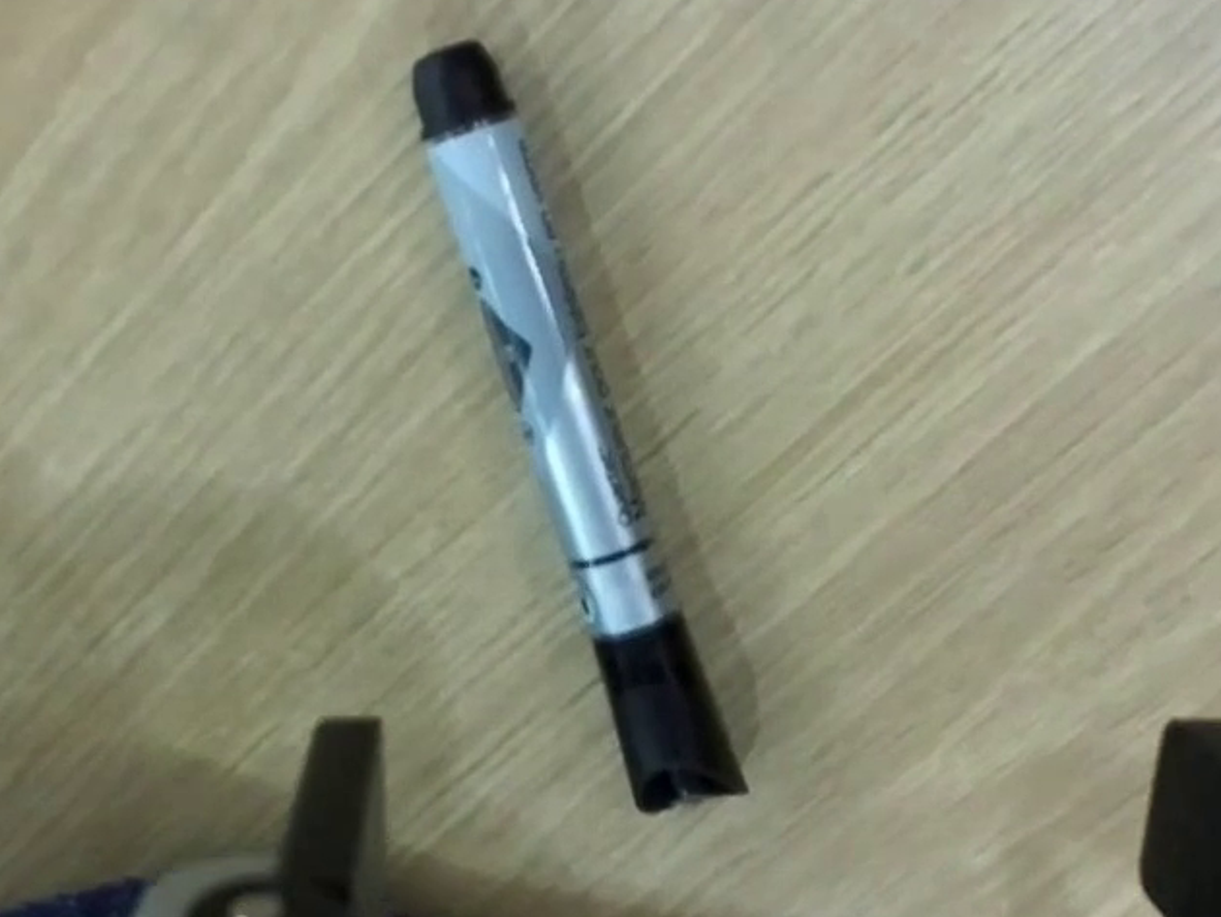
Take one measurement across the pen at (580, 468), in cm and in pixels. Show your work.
Physical span ≈ 13.2 cm
Opposite edges: (441, 49), (691, 799)
Span in pixels = sqrt((691 - 441)^2 + (799 - 49)^2) = 791 px
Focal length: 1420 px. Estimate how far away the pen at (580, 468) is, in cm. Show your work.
Distance from the camera = focal length * physical span / span in pixels = 1420 * 13.2 / 791 = 23.7 cm
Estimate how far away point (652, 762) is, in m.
0.246
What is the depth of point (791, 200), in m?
0.240
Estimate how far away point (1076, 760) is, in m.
0.265
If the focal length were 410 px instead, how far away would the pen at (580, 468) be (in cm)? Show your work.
Distance from the camera = focal length * physical span / span in pixels = 410 * 13.2 / 791 = 6.8 cm
